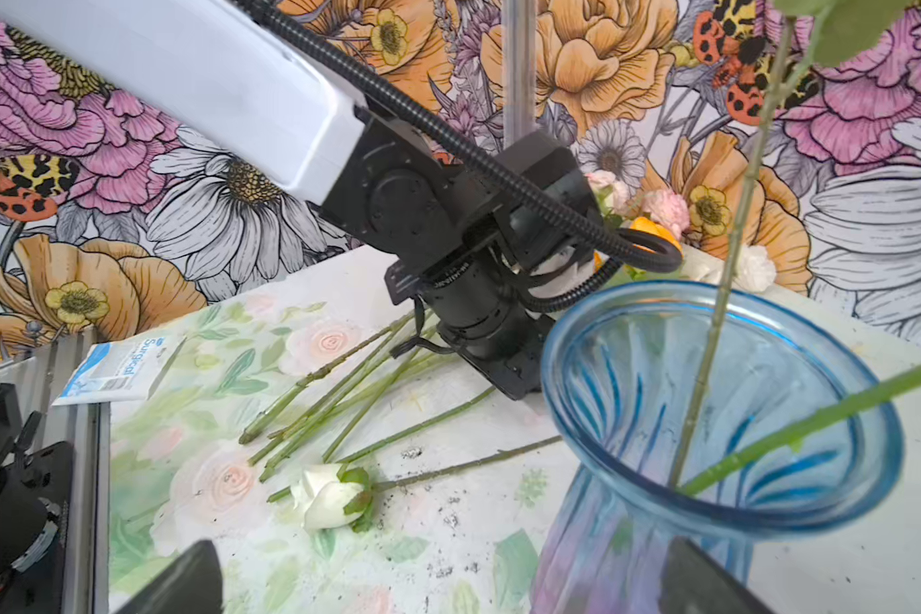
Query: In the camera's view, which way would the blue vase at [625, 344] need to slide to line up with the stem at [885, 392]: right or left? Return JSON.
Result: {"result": "right"}
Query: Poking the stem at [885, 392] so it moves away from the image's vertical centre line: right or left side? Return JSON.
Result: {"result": "left"}
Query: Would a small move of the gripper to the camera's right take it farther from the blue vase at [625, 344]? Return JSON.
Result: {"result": "no"}
